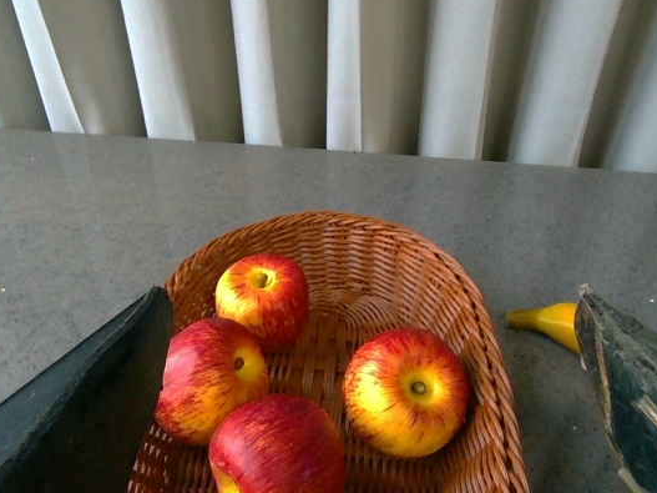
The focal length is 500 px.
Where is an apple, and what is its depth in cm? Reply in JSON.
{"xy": [278, 446], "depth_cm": 23.2}
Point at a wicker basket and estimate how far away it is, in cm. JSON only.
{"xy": [378, 277], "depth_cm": 42.9}
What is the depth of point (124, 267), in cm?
49.4
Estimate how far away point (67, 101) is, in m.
0.722
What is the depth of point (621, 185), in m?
0.622
